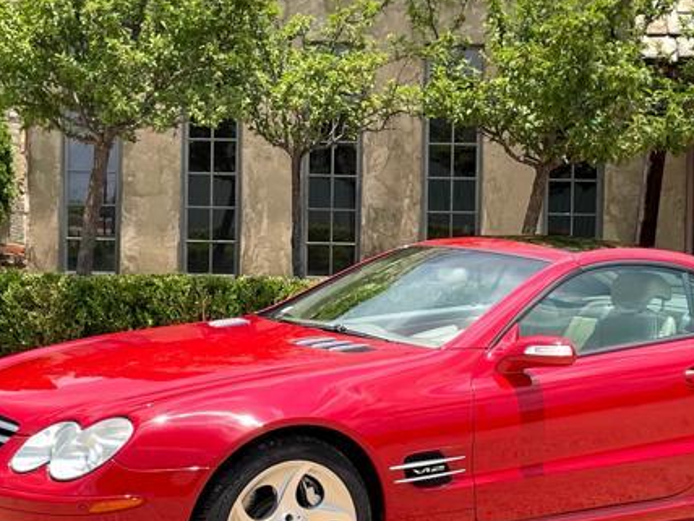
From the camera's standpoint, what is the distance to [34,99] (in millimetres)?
10466

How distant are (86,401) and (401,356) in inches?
48.6

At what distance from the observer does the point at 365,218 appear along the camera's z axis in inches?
529

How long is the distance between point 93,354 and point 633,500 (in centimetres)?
237

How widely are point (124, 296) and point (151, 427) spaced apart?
19.8 feet

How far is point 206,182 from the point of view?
1352 cm

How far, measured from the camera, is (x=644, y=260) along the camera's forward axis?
5.80m

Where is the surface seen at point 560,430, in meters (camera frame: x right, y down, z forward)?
(0.87, 0.69, 5.14)

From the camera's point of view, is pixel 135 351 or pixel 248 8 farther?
pixel 248 8

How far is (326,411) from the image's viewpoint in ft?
15.3

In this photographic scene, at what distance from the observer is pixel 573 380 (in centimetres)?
520

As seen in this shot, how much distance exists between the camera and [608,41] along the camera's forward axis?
10.3m

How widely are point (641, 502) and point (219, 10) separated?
613cm

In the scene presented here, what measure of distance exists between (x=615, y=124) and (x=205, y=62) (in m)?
3.38

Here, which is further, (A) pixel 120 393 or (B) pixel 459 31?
(B) pixel 459 31

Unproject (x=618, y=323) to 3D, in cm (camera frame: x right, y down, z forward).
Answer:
(120, 28, 555)

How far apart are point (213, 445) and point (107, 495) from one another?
0.39m

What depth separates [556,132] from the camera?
34.9ft

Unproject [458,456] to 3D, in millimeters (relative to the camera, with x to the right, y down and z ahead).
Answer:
(431, 762, 4910)

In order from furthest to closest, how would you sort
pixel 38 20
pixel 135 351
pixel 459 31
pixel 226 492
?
pixel 459 31
pixel 38 20
pixel 135 351
pixel 226 492

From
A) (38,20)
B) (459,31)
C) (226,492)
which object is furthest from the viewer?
(459,31)

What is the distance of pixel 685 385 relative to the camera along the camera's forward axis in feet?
18.0
